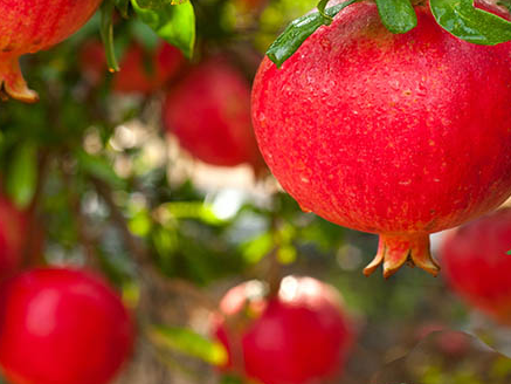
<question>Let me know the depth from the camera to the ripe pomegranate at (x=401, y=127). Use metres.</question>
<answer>0.449 metres</answer>
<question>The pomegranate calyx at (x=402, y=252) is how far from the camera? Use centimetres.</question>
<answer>49.3 centimetres</answer>
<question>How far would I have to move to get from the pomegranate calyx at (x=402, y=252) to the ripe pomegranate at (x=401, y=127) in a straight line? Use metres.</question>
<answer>0.063 metres</answer>
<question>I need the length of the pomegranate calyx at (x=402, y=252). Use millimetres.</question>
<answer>24 millimetres</answer>
